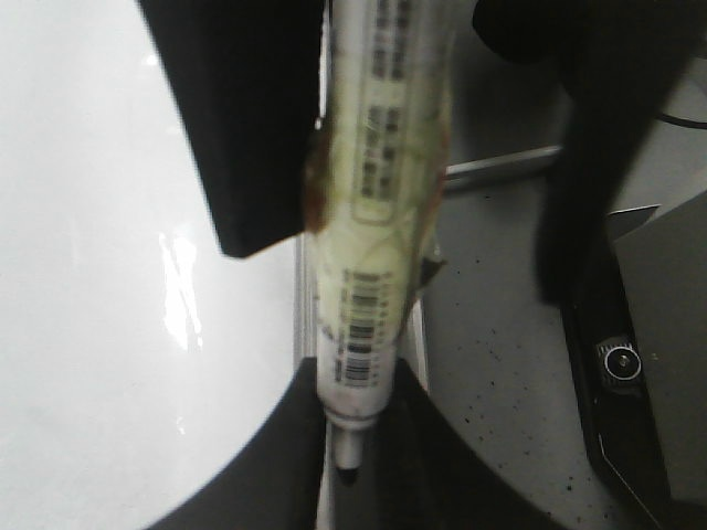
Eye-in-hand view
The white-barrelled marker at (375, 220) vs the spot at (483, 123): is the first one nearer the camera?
yes

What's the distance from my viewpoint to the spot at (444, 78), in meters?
Looks like 0.067 meters.

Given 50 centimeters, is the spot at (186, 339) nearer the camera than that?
yes

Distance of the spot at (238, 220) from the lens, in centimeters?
Somewhere near 8.4 centimeters.

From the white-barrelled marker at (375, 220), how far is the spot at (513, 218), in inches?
approx 45.4 inches

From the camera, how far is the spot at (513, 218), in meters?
Maybe 1.170 meters.

